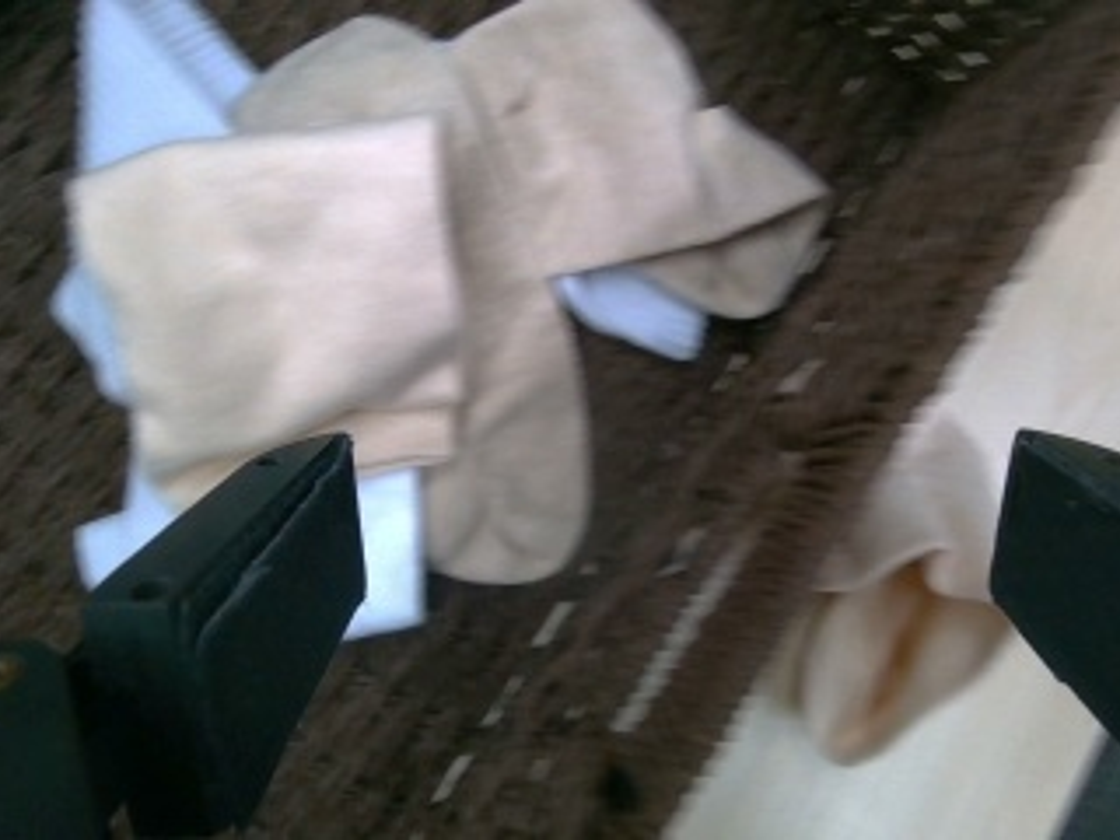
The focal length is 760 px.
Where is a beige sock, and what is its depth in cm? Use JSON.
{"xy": [264, 239], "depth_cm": 17.4}
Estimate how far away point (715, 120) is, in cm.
22.5
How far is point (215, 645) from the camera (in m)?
0.063
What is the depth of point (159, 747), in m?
0.062
